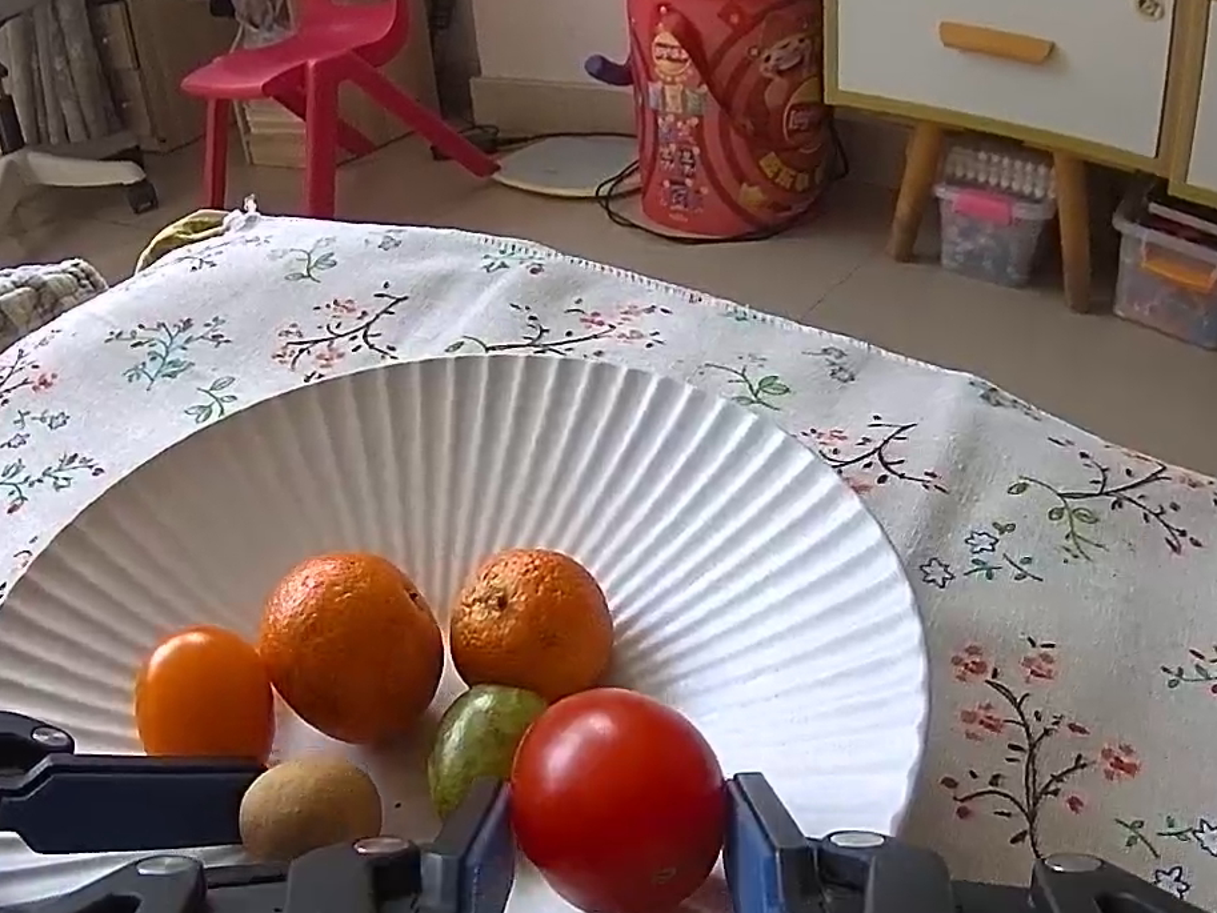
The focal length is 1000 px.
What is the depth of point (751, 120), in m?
1.09
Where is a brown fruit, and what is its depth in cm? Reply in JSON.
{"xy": [308, 805], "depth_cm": 16.6}
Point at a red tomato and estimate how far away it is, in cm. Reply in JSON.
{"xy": [619, 799], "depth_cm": 13.2}
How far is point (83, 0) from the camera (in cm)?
156.9
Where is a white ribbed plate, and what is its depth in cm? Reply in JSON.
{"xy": [559, 452], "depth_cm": 25.8}
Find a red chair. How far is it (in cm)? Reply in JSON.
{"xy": [332, 25], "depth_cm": 126.7}
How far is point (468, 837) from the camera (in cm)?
11.4
